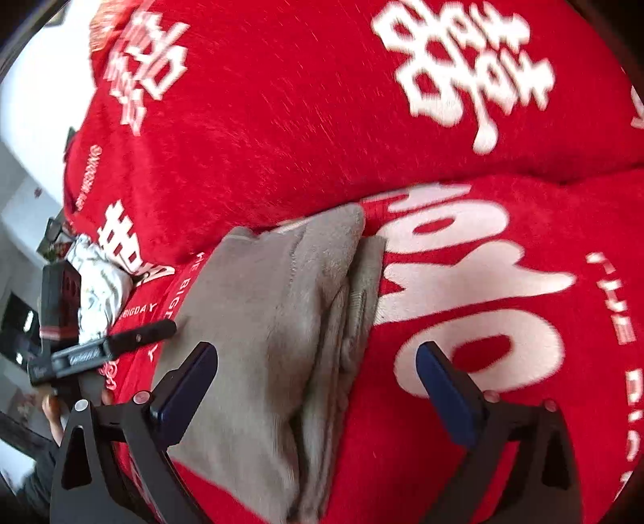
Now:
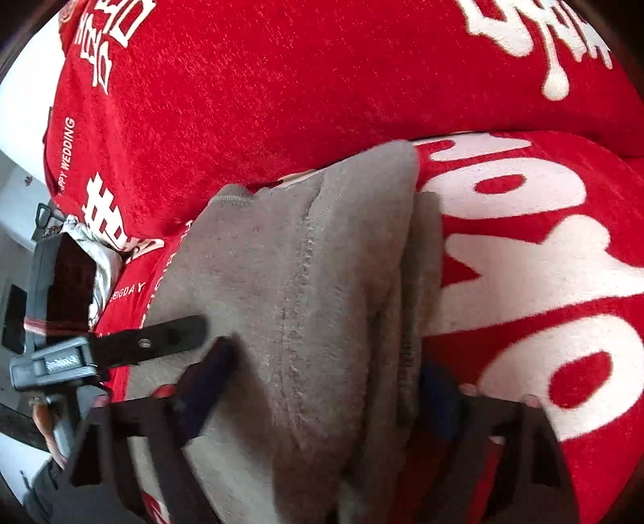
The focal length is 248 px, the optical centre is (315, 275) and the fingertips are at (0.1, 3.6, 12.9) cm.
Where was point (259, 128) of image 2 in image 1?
[263, 187]
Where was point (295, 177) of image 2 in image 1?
[288, 224]
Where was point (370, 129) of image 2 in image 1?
[344, 189]
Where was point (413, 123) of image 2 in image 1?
[374, 183]
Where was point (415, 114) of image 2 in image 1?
[374, 177]
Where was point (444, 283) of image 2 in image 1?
[381, 293]
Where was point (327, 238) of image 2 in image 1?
[302, 266]
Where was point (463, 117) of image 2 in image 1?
[411, 175]
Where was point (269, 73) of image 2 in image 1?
[271, 147]
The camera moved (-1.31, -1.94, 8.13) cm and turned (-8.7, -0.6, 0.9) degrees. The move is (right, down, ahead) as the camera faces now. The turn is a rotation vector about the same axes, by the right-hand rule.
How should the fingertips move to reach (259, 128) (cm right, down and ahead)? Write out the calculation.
In image 1: (263, 187)
Lens distortion: too large to triangulate
Depth ≈ 19.3 cm
Right of the camera ≈ -5.1 cm
Down from the camera ≈ -13.3 cm
Offset = (right, down, depth) - fingertips = (-5.1, -13.3, 19.3) - (0.1, 3.6, 12.9) = (-5.2, -16.9, 6.4) cm
Is that point where the fingertips would close? no
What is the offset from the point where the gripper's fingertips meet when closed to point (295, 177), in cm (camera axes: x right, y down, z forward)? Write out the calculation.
In image 1: (288, 224)
Lens distortion: small
With the camera's turn undone = (288, 224) rotated by (8.7, 0.6, -0.9) degrees = (288, 184)
Parallax in x = 288 - 295 = -7 px, too small to triangulate
Depth ≈ 27.1 cm
Right of the camera ≈ -2.3 cm
Down from the camera ≈ -11.2 cm
Offset = (right, down, depth) - fingertips = (-2.3, -11.2, 27.1) - (0.1, 3.6, 12.9) = (-2.4, -14.8, 14.2) cm
Is that point where the fingertips would close? no
